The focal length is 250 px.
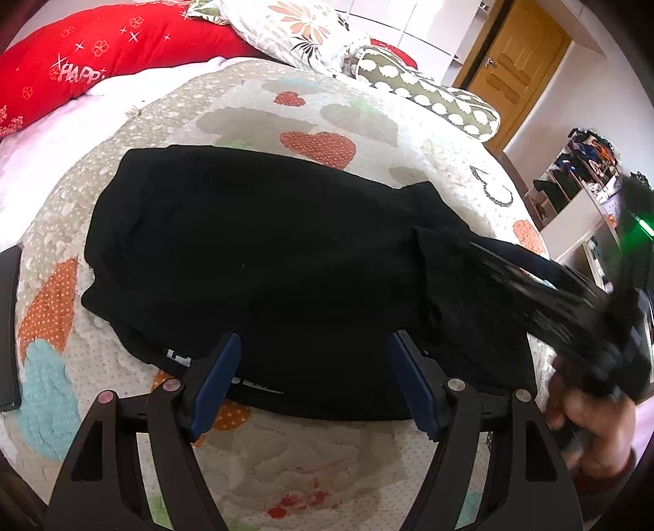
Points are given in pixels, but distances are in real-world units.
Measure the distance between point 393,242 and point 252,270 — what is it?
0.342 feet

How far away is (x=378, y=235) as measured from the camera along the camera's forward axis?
0.601ft

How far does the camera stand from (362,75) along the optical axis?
459mm

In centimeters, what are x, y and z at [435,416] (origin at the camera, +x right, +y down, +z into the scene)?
(3.7, 4.6, 6.1)

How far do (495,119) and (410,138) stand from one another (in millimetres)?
364

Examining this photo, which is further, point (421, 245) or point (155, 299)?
point (421, 245)

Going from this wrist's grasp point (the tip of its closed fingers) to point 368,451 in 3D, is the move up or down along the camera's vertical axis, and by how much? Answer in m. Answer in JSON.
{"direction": "down", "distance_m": 0.078}

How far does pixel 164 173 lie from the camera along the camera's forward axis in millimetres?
149

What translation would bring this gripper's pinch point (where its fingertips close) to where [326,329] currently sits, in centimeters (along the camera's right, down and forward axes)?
(0.7, 0.2, 1.4)

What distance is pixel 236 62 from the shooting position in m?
0.41

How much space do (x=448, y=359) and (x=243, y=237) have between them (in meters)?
0.16

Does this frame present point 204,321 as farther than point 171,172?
No

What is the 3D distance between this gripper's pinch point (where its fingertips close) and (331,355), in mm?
21

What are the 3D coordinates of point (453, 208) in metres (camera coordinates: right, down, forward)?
(0.172, -0.073, 0.271)

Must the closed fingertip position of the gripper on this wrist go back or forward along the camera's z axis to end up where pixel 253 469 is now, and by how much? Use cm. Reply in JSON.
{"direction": "back", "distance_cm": 2.8}

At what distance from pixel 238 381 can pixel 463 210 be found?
1.008ft

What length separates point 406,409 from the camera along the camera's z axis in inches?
5.30

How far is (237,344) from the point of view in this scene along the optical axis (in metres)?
0.11

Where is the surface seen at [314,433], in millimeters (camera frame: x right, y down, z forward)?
(0, 96, 122)

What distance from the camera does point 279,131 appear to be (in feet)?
0.90

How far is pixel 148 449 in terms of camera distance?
0.294 feet

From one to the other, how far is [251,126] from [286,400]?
0.967 feet

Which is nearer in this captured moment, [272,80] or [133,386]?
[133,386]

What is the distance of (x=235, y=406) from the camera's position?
0.12 m

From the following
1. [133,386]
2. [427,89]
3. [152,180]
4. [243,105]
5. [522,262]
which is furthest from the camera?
[427,89]

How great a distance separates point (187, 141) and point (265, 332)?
0.765 ft

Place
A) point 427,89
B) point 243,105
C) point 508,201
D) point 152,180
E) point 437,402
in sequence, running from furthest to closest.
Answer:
1. point 427,89
2. point 508,201
3. point 243,105
4. point 152,180
5. point 437,402
